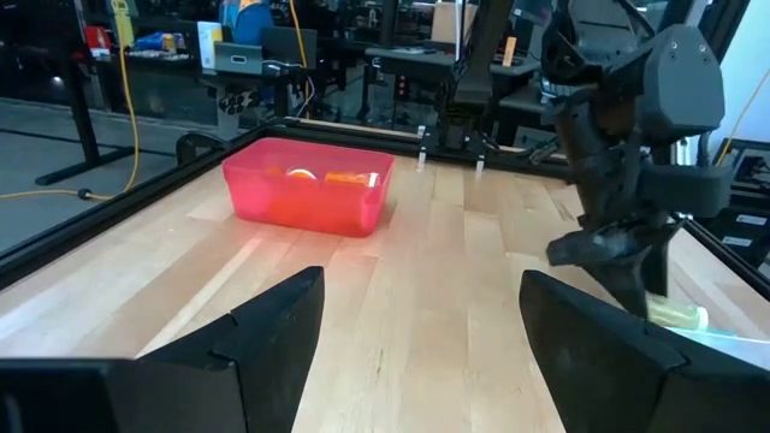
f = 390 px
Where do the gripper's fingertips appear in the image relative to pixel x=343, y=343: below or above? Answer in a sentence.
In the image, the gripper's fingertips are above pixel x=343, y=343.
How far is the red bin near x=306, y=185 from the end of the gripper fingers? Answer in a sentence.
From the fingertips, the distance to the red bin near x=306, y=185 comes to 32.5 centimetres.
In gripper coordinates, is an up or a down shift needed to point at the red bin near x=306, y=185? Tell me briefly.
It's down in the gripper's frame.
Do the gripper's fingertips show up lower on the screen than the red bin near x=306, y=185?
Yes.
